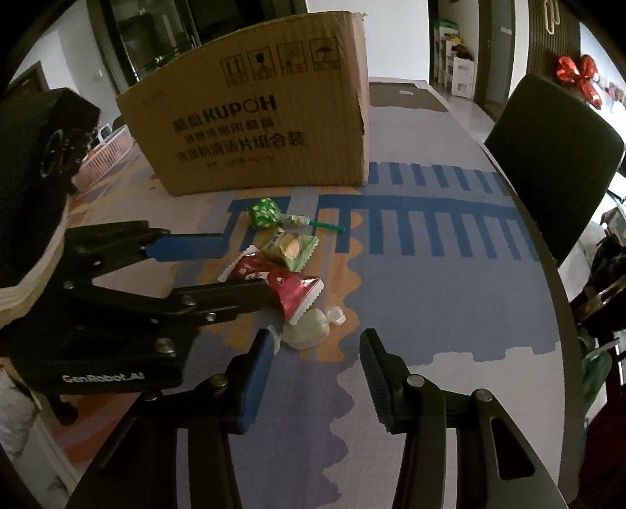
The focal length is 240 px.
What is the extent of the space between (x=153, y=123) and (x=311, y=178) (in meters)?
0.17

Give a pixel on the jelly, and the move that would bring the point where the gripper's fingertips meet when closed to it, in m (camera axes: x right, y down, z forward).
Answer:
(307, 331), offset (-0.006, -0.002, 0.004)

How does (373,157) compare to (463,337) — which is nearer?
(463,337)

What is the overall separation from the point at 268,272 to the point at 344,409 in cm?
9.2

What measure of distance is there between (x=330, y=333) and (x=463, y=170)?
0.22 meters

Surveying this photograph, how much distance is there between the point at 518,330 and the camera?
11.7 centimetres

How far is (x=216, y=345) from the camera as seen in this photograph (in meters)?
0.15

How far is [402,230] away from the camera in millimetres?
175

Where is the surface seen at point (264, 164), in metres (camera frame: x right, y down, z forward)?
(-0.047, -0.094, 0.199)

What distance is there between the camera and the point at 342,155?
17.7cm

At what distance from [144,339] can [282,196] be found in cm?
18.0

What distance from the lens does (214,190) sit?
0.24 m

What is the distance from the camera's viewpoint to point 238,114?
154mm

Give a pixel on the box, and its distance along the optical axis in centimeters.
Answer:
(254,117), 15.6 centimeters

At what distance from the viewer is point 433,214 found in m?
0.18

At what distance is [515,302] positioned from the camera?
12.7 centimetres

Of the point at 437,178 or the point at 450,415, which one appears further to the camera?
the point at 437,178

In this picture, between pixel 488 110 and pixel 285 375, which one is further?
pixel 488 110

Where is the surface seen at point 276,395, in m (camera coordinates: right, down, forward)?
(-0.023, 0.072, 0.124)
